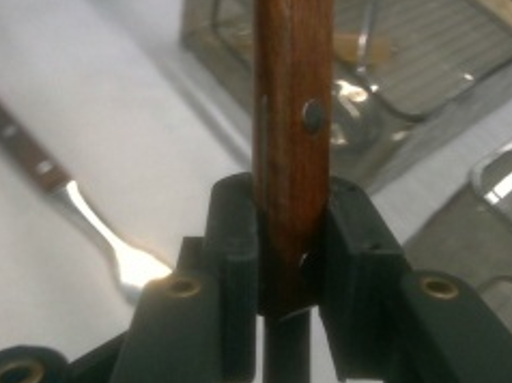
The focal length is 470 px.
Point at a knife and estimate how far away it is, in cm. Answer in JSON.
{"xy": [293, 117], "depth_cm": 8.1}
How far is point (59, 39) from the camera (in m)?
0.27
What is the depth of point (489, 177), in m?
0.28
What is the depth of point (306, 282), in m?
0.09
